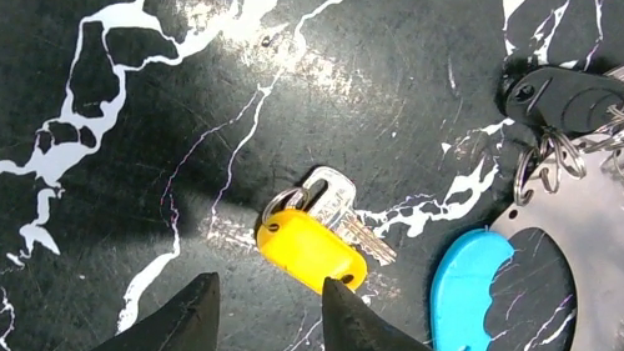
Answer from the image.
Is the yellow key @ (293, 241) small enough across to fit a 1cm opening?
nope
Can you tell how far the yellow key @ (293, 241) is from the camera? Use cm. Round it. Reply in plain English.
Maybe 17cm.
please estimate depth for the silver key @ (330, 207)
Use cm. Round it. Reply in plain English.
The silver key @ (330, 207) sits about 17cm away.
